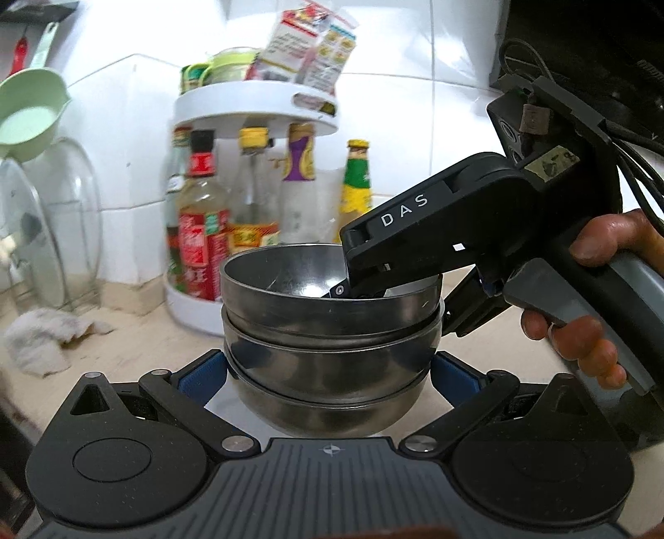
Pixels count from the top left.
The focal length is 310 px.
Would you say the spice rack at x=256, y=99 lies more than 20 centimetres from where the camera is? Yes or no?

Yes.

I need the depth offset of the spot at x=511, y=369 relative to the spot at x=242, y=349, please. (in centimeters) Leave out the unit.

22

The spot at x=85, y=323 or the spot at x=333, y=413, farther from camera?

spot at x=85, y=323

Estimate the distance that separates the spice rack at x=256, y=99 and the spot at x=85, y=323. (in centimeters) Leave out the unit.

37

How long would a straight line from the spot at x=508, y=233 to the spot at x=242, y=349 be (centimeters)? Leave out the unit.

13

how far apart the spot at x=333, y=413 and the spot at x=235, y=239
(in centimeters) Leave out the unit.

27

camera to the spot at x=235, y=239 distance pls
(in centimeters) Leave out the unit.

34

